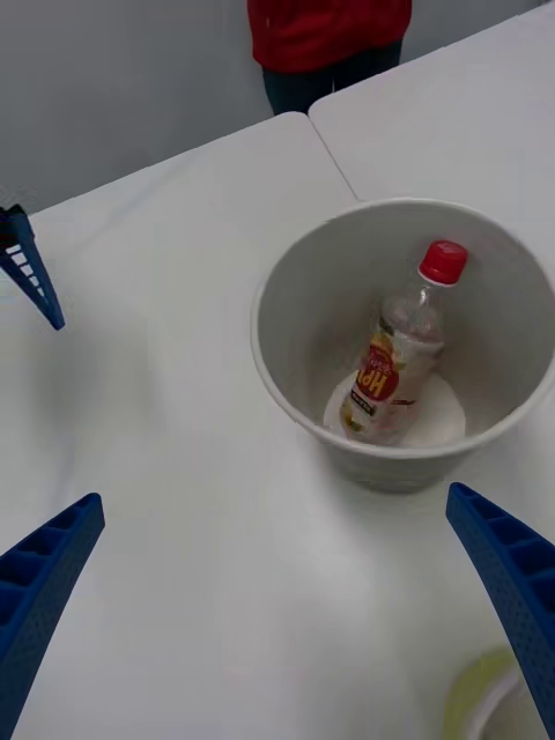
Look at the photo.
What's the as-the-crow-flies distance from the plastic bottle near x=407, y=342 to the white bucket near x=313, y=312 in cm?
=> 9.6
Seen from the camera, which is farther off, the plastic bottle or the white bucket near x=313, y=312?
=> white bucket
